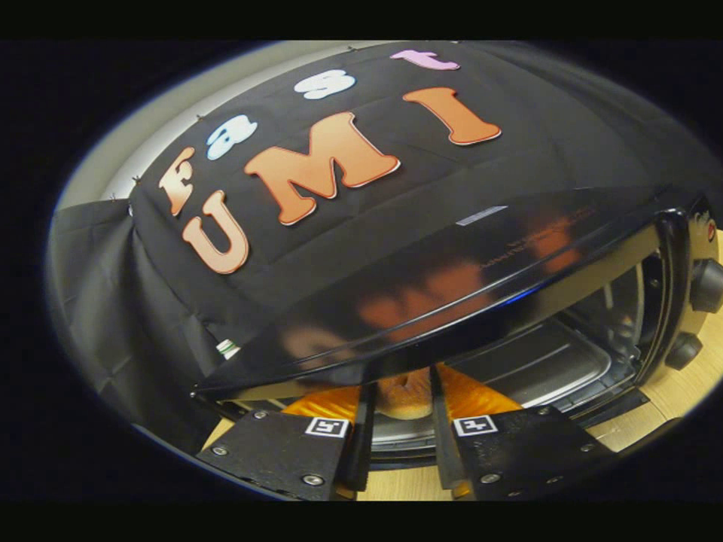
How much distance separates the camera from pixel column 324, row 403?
about 10.0 cm
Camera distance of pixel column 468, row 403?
about 8.4 cm
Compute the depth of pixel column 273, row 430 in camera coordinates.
about 6.4 cm
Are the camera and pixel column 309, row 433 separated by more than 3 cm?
yes
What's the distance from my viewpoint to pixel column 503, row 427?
about 5.5 cm
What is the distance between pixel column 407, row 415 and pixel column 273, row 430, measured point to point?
about 8.0 cm
